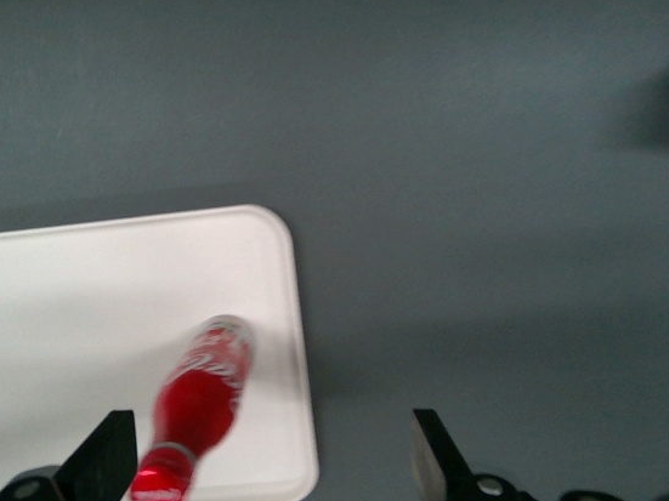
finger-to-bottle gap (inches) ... 5
